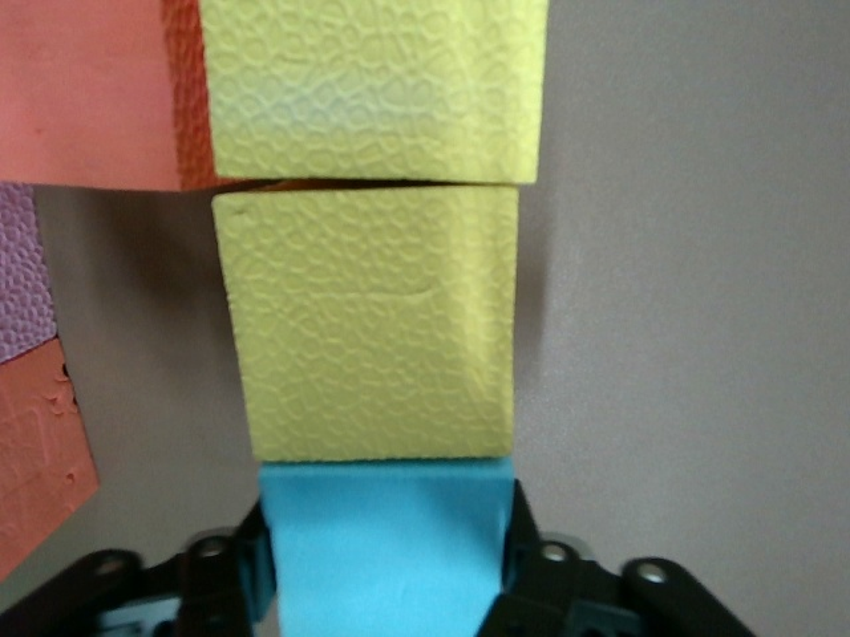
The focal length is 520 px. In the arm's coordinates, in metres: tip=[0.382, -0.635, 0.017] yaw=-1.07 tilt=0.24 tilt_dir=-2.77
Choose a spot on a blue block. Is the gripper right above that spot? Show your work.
Blue block: pixel (387, 544)
Going straight down, the gripper lands at: (396, 518)
Error right in the picture ≈ 0.002 m
Error up in the picture ≈ 0.020 m, ignoring height (the point only appears below the landing spot because of the viewpoint)
Picture right, in the arm's axes = (cos(yaw), sin(yaw)) = (cos(-1.07), sin(-1.07)) = (0.480, -0.877)
Picture up, in the arm's axes = (-sin(yaw), cos(yaw)) = (0.877, 0.480)
Move = error right * picture right + error up * picture up = 0.002 * (0.480, -0.877) + 0.020 * (0.877, 0.480) = (0.018, 0.008) m
Goal = tip + move = (0.382, -0.635) + (0.018, 0.008) = (0.400, -0.627) m
Length of the move = sqrt(0.018^2 + 0.008^2) = 0.01970 m
Lined up (within 0.02 m)? 0.01970 < 0.02, so yes
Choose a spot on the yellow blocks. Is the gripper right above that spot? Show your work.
Yellow blocks: pixel (365, 320)
Going straight down, the gripper lands at: (396, 518)
Error right in the picture ≈ 0.000 m
Error up in the picture ≈ 0.077 m
Picture right, in the arm's axes = (cos(yaw), sin(yaw)) = (cos(-1.07), sin(-1.07)) = (0.480, -0.877)
Picture up, in the arm's axes = (-sin(yaw), cos(yaw)) = (0.877, 0.480)
Move = error right * picture right + error up * picture up = 0.000 * (0.480, -0.877) + 0.077 * (0.877, 0.480) = (0.068, 0.037) m
Goal = tip + move = (0.382, -0.635) + (0.068, 0.037) = (0.450, -0.598) m
Length of the move = sqrt(0.068^2 + 0.037^2) = 0.077 m
Lined up (within 0.02 m)? 0.077 >= 0.02, so no
